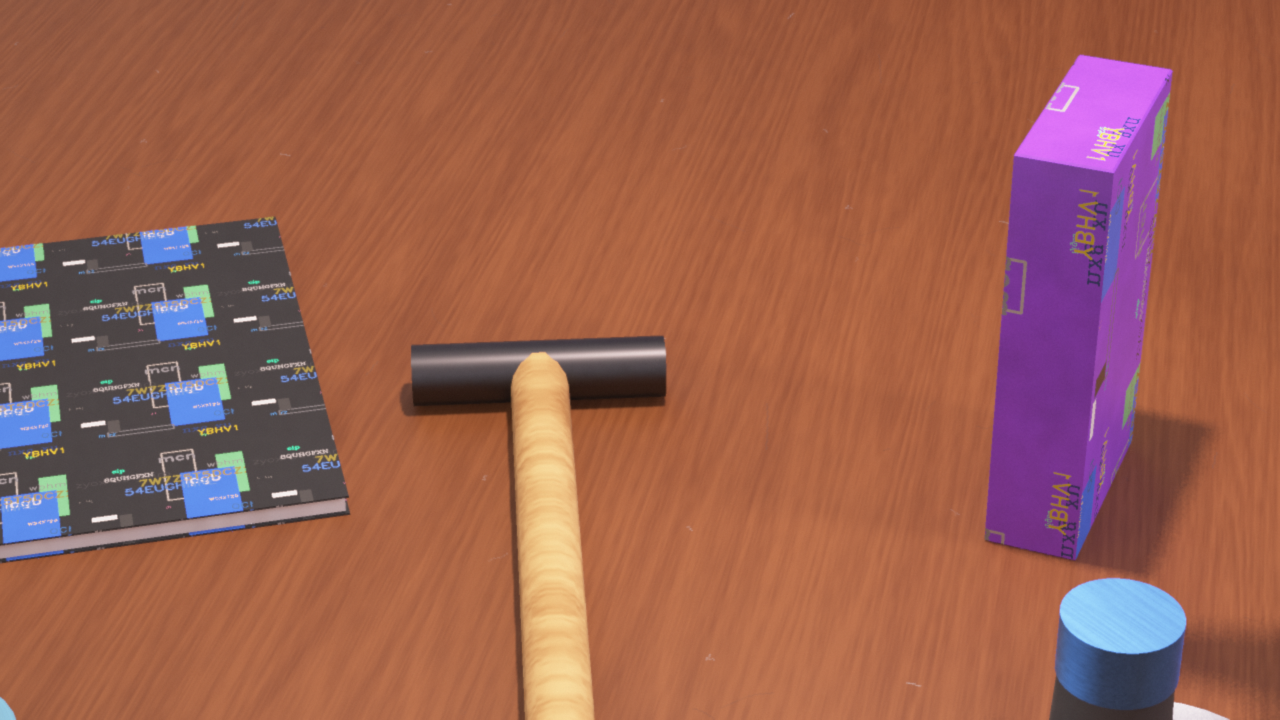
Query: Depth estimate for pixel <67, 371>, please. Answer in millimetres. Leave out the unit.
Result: 1156
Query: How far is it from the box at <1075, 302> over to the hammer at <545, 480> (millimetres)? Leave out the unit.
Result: 223
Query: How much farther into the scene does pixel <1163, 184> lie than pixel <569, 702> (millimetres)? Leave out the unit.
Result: 391
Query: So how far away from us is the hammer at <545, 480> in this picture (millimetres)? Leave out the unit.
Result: 1053
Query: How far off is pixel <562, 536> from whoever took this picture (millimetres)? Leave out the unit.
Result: 1021
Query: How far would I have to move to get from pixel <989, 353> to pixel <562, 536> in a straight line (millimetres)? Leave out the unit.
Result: 258
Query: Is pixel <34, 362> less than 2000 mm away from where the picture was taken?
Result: yes
